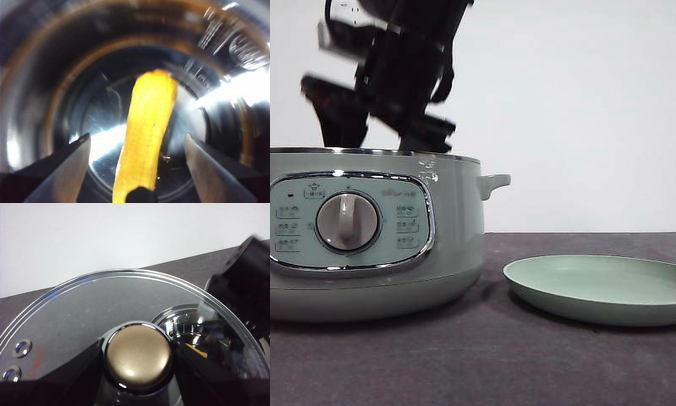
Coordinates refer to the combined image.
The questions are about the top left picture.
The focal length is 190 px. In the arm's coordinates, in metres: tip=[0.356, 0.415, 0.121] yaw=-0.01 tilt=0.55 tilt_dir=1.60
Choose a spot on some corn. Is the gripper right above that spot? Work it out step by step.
Corn: at (147, 135)
Spot straight below the gripper: (138, 137)
Offset right in the picture ≈ 0.007 m
Offset up in the picture ≈ 0.001 m
Picture right, in the arm's axes = (cos(yaw), sin(yaw)) = (cos(-0.01), sin(-0.01)) = (1.000, -0.010)
Picture up, in the arm's axes = (-sin(yaw), cos(yaw)) = (0.010, 1.000)
Move = offset right * picture right + offset up * picture up = 0.007 * (1.000, -0.010) + 0.001 * (0.010, 1.000) = (0.007, 0.001) m
New position = tip + move = (0.356, 0.415) + (0.007, 0.001) = (0.363, 0.416) m
Length of the move = sqrt(0.007^2 + 0.001^2) = 0.007 m
Lined up (within 0.02 m)? 0.007 < 0.02, so yes
